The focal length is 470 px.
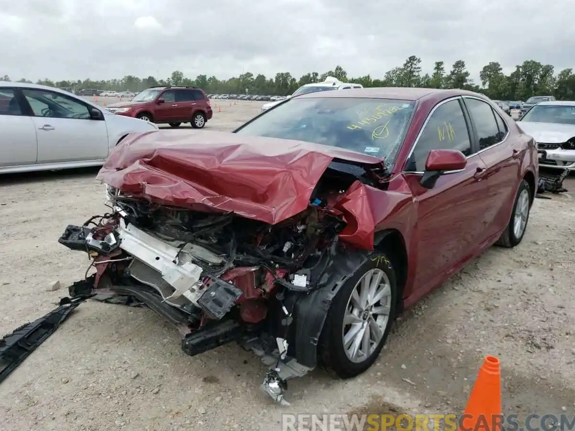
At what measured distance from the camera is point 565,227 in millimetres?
6090

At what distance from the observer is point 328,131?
355 centimetres

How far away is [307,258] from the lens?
8.82 feet

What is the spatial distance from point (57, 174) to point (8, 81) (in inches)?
69.3

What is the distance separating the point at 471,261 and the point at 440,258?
1486mm

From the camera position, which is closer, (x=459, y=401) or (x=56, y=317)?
(x=459, y=401)

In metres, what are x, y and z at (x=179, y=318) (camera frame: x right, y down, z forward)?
(-0.64, 0.61, 2.79)

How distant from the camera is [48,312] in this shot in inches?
143

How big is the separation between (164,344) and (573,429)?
8.23 feet

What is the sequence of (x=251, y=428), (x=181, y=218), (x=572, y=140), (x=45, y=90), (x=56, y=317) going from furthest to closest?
1. (x=572, y=140)
2. (x=45, y=90)
3. (x=56, y=317)
4. (x=181, y=218)
5. (x=251, y=428)

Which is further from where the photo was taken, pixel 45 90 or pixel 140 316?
pixel 45 90

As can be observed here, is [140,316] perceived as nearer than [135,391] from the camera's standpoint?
No

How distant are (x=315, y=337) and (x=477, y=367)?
1264 millimetres

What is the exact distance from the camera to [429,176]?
3.11m

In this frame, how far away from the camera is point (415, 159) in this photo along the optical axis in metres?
3.22

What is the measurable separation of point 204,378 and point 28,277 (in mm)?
2290

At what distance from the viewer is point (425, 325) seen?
3567mm

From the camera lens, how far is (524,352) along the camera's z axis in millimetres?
3216

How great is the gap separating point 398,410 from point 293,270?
3.27 ft

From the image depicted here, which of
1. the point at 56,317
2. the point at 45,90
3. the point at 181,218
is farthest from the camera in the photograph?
the point at 45,90

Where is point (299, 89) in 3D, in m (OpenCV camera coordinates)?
(0.40, -4.30, 16.03)

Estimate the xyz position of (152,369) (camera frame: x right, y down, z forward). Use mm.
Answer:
(-850, 971, 2945)

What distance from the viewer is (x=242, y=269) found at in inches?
100
